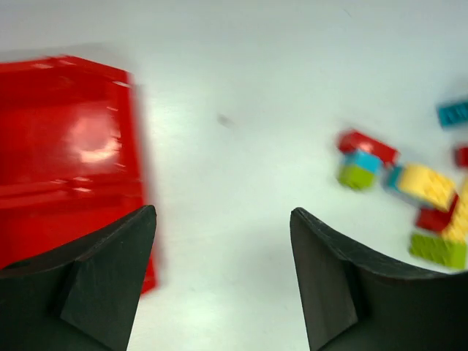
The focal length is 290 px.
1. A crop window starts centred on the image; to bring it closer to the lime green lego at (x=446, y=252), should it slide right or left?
Right.
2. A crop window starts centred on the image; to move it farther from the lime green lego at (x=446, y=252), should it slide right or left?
Left.
